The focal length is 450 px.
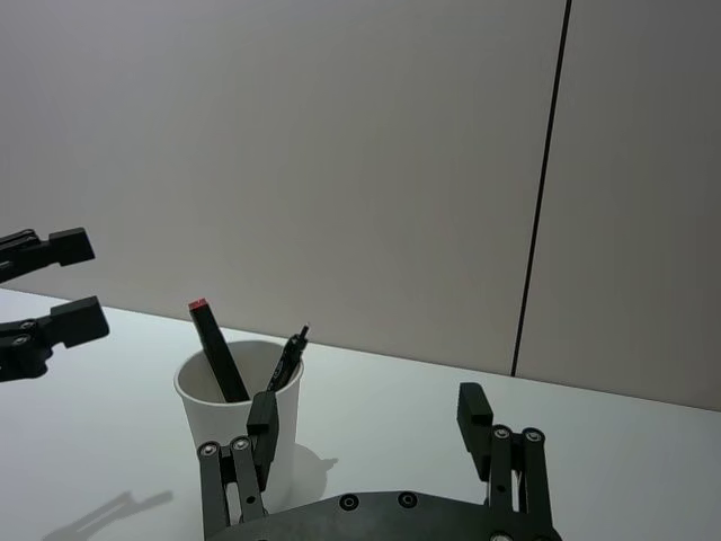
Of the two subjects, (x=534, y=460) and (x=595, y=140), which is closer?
(x=534, y=460)

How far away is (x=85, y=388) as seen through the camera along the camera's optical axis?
0.488m

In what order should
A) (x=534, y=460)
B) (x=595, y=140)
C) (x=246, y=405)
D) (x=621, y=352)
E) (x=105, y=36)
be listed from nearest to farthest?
(x=534, y=460) → (x=246, y=405) → (x=595, y=140) → (x=621, y=352) → (x=105, y=36)

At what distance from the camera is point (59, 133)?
0.590 m

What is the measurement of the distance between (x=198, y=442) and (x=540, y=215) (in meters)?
0.375

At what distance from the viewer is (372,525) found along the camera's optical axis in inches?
3.71

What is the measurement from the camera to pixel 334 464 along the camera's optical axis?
0.391 metres

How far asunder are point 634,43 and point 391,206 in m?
0.264

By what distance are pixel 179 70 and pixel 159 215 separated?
0.616 feet

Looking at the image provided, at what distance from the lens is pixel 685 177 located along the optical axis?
0.401 meters

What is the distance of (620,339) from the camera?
1.557 ft

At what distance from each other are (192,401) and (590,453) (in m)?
0.355

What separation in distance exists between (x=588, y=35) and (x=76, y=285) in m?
0.741

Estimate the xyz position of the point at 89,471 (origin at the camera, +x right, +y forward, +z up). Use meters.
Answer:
(-0.231, 0.379, -0.173)

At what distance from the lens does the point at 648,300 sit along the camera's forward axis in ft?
1.479

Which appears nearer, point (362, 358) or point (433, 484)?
point (433, 484)

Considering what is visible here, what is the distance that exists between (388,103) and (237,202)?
222mm

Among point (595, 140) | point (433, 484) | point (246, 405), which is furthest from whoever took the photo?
point (595, 140)

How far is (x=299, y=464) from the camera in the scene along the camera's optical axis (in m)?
0.390

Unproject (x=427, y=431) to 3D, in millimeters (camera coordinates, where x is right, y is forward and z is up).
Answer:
(68, 433, -157)

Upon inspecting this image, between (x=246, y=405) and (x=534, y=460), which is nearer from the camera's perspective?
(x=534, y=460)

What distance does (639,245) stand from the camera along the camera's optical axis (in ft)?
1.426

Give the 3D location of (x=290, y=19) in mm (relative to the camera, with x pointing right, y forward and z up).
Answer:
(-70, 457, 261)
